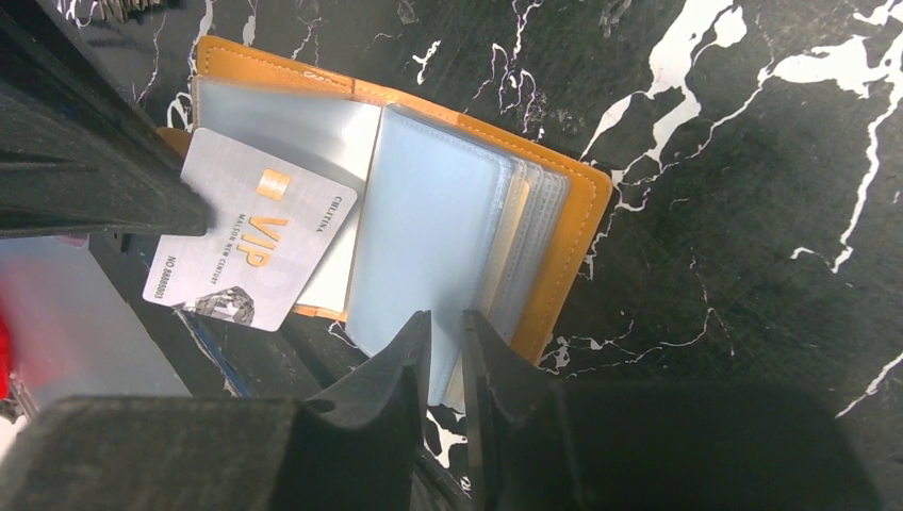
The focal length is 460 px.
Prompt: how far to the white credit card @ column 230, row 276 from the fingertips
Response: 89 mm

